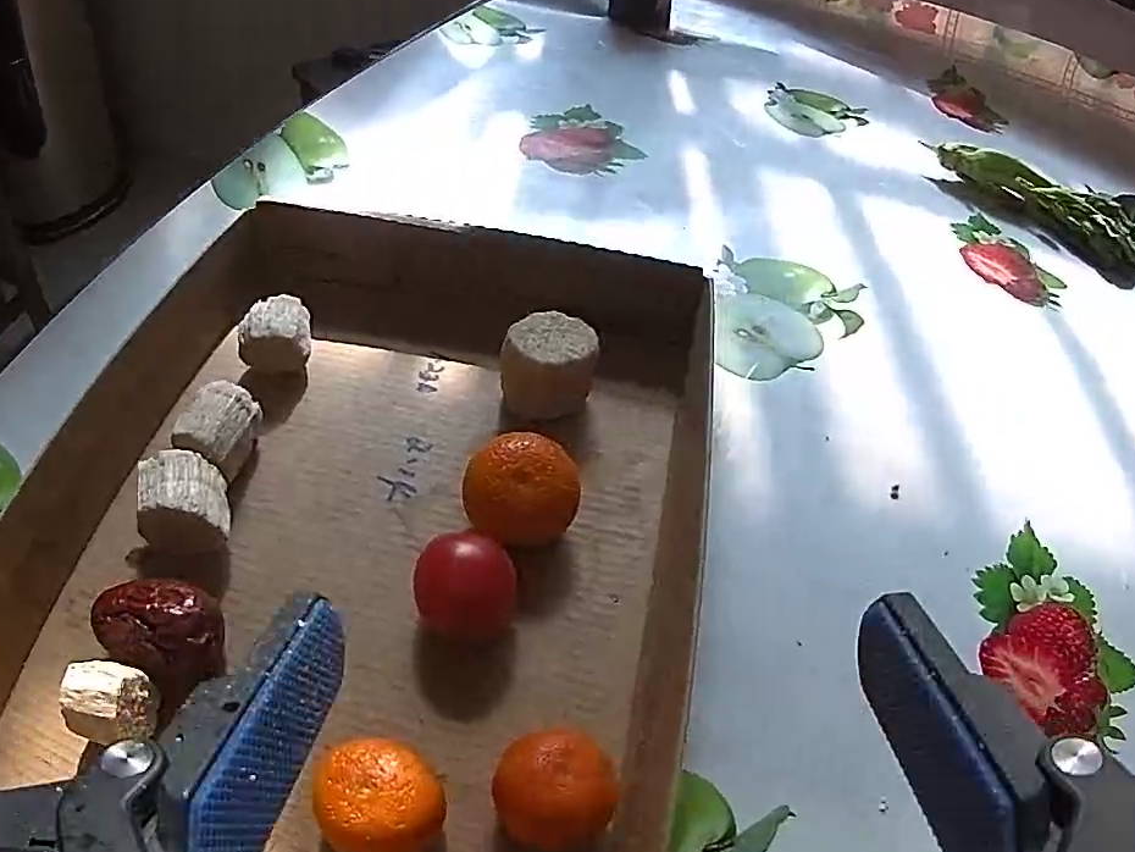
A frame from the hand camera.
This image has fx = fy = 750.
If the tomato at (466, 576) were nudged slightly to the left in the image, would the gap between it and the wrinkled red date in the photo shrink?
yes

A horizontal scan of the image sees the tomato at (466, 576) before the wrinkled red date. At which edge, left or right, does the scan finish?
left

